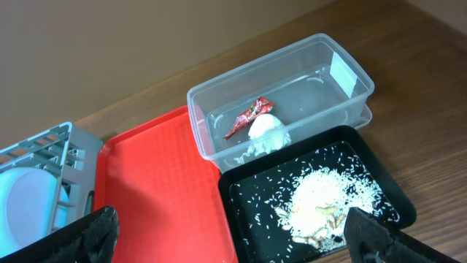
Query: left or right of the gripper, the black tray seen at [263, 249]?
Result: right
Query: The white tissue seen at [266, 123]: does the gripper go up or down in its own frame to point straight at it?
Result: down
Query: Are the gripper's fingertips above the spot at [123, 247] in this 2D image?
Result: yes
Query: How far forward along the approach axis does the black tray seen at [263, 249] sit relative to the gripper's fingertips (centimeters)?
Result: 20.4
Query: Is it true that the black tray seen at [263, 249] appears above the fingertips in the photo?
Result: no
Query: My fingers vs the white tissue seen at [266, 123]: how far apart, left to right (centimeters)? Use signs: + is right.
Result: 6.8
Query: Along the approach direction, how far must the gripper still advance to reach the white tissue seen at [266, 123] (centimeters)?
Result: 36.5
